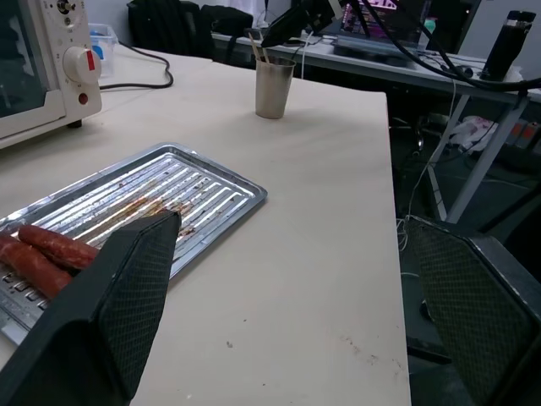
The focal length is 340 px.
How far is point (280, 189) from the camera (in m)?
0.361
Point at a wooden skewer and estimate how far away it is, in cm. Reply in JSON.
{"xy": [254, 48], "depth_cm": 48.6}
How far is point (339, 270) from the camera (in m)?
0.269
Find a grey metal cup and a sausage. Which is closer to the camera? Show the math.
Grey metal cup: pixel (273, 76), depth ≈ 49.5 cm
Sausage: pixel (30, 264), depth ≈ 21.4 cm
Comparison: 21.4 < 49.5
Closer to the camera: sausage
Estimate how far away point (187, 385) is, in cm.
18.1
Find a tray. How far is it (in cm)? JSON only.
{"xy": [170, 177], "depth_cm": 34.2}
